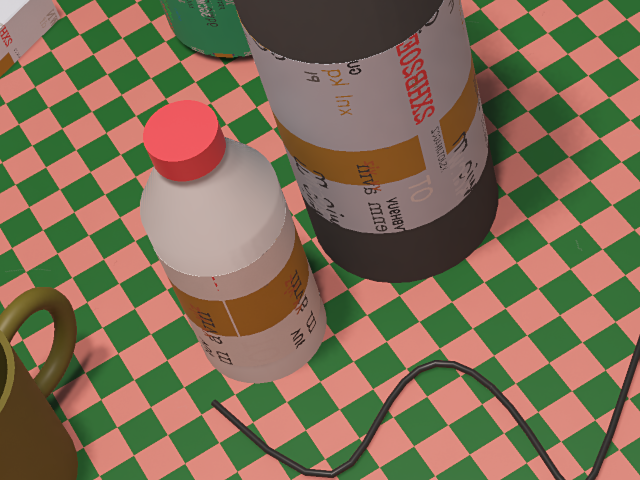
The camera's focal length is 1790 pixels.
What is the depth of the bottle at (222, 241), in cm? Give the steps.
Actual span ≈ 5.7 cm
Edges: (164, 270), (289, 210)
Apparent span = √((289 - 164)² + (270 - 210)²) = 139 px
Depth = focal length · actual span / apparent span = 1790 · 5.7 / 139 = 73.4 cm
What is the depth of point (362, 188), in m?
0.75
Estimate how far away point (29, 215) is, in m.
0.88
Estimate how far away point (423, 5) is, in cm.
68.2
